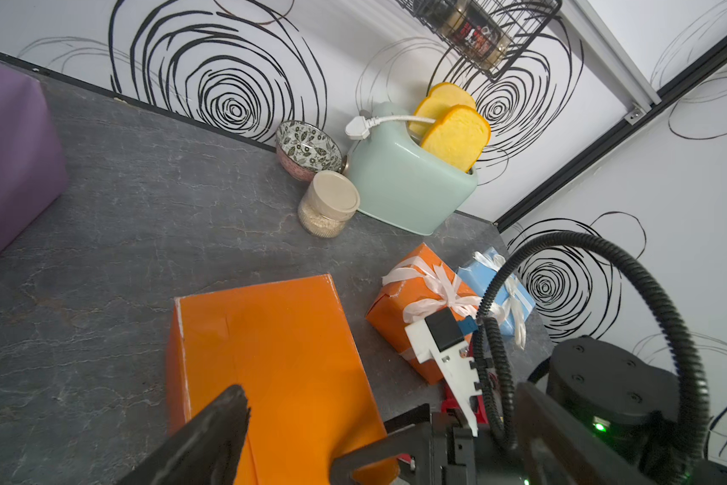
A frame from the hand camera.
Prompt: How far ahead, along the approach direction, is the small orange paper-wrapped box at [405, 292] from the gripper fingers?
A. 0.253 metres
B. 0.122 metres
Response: A. 0.253 metres

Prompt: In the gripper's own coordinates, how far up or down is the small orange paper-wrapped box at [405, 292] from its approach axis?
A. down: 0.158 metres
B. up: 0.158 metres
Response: A. down: 0.158 metres

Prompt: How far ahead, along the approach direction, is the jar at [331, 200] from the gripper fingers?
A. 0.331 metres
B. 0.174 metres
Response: A. 0.331 metres

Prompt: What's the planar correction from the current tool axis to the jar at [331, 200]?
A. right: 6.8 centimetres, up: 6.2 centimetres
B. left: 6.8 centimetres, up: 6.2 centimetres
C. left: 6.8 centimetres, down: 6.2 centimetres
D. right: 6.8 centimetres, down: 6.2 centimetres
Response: C. left: 6.8 centimetres, down: 6.2 centimetres

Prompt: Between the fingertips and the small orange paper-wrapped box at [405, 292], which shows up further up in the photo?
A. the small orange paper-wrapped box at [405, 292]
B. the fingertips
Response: A. the small orange paper-wrapped box at [405, 292]

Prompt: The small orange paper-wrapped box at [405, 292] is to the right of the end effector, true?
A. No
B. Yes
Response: B. Yes

